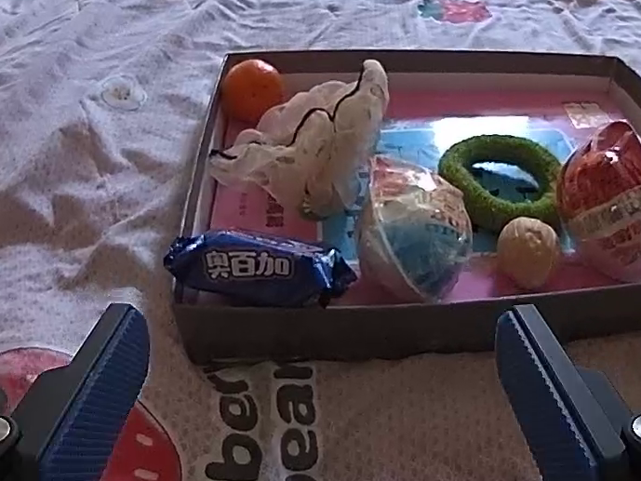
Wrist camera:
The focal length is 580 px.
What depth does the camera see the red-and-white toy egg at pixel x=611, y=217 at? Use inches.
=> 9.7 in from the camera.
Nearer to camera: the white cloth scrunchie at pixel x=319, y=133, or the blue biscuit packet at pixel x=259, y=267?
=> It looks like the blue biscuit packet is nearer.
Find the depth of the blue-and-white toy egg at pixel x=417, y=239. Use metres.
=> Its depth is about 0.231 m.
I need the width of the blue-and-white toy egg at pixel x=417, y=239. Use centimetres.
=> Just about 4.9 cm.
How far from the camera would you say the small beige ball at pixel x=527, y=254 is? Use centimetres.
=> 25.1 cm or so.
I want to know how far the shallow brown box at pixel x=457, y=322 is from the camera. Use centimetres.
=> Approximately 22.7 cm.
